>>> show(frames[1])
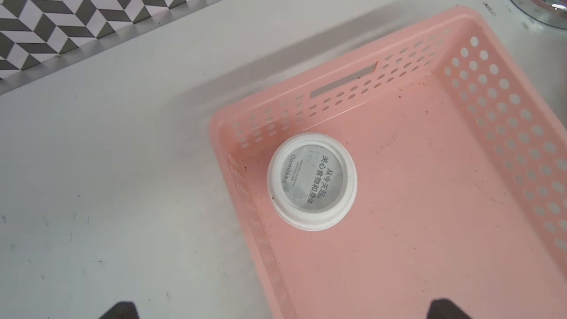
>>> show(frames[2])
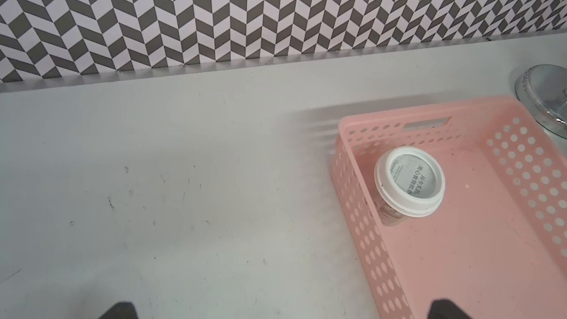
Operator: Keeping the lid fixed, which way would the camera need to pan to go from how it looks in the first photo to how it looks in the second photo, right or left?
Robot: left
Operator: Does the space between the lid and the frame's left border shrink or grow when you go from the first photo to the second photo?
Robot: grow
